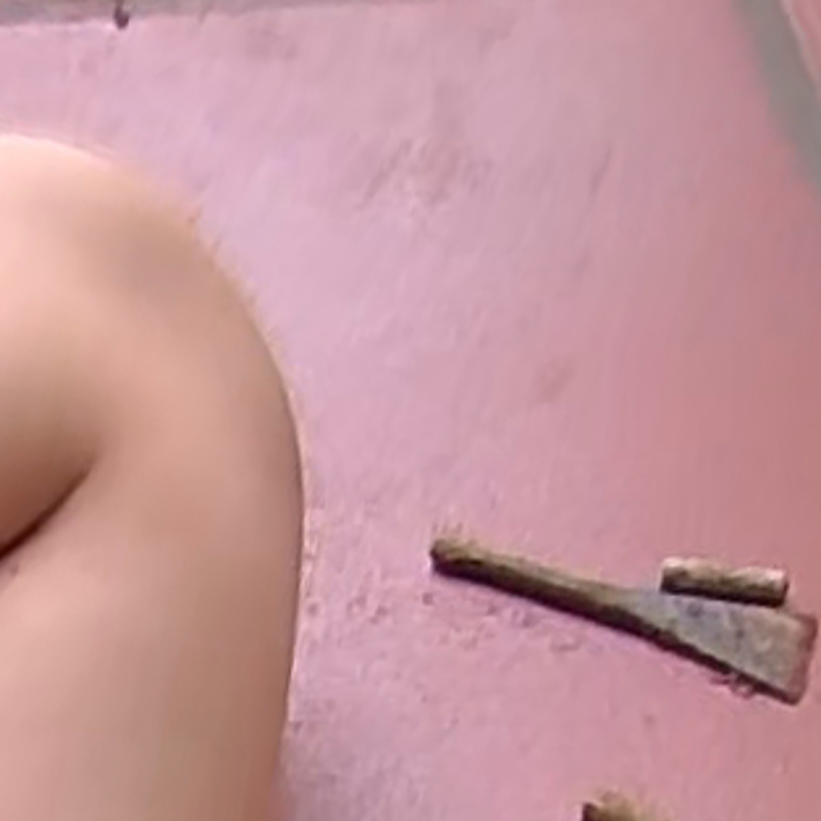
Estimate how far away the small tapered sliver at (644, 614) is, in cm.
49.5
